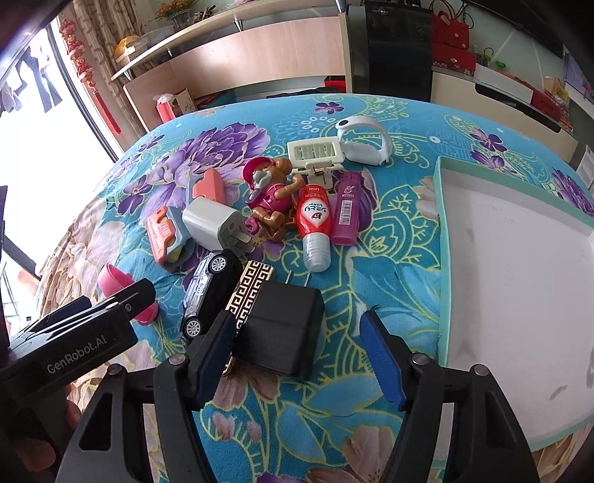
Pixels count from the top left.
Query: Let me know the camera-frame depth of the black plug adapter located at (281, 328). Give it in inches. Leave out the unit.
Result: 4.5
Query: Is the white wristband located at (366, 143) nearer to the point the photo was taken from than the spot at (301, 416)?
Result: No.
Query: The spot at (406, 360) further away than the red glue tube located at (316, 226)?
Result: No.
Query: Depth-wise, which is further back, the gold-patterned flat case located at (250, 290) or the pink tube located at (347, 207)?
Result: pink tube
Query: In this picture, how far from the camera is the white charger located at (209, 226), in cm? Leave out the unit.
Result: 14.8
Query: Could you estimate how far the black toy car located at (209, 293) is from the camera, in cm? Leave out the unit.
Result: 13.0
